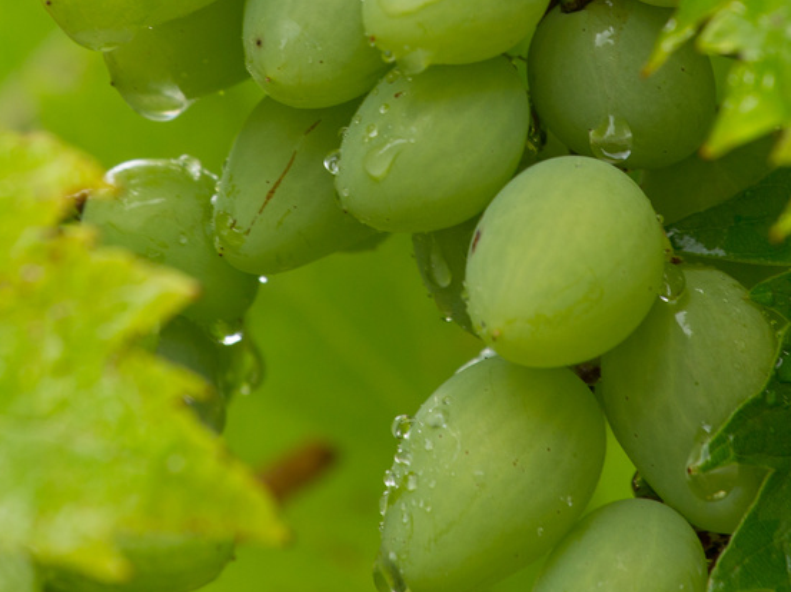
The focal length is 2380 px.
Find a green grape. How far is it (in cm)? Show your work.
Position in the image: (690, 393)
Endpoints: (681, 514), (700, 266)
Size in the image = √((700 - 681)² + (514 - 266)²) = 249 px
Actual size ≈ 2.1 cm
Depth = focal length · actual size / size in the image = 2380 · 2.1 / 249 = 20.1 cm
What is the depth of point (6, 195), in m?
0.18
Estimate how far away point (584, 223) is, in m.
0.19
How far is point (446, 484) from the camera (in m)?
0.19
